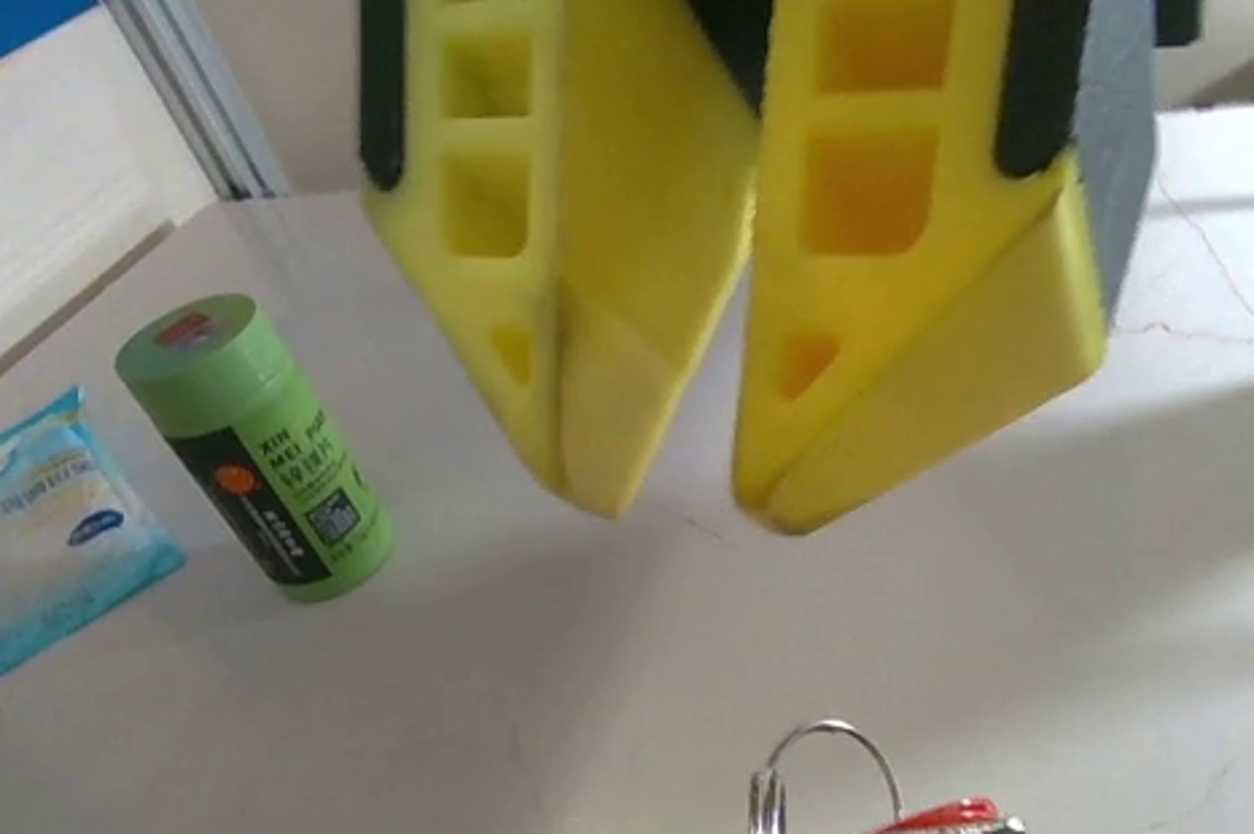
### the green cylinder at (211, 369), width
Around 4.7 cm, I'd say.

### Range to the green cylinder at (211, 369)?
The depth is 33.4 cm.

